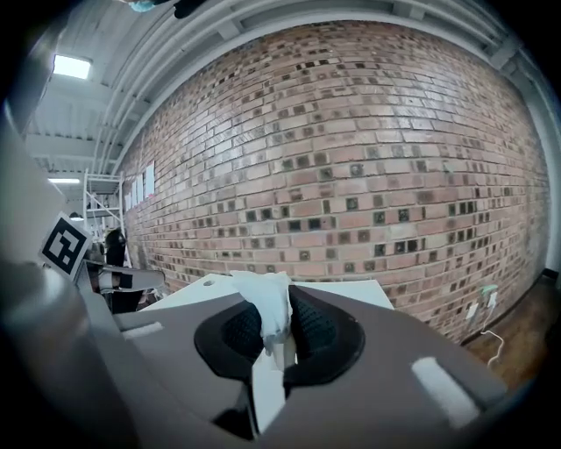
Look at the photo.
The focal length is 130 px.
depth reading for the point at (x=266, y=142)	20.4 inches
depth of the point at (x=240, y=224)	23.1 inches
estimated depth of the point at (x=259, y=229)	22.0 inches
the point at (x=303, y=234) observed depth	19.8 inches
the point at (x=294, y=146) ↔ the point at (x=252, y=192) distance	10.1 inches
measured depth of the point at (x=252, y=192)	21.8 inches
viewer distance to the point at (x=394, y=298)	15.8 inches
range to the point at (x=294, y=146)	19.0 inches
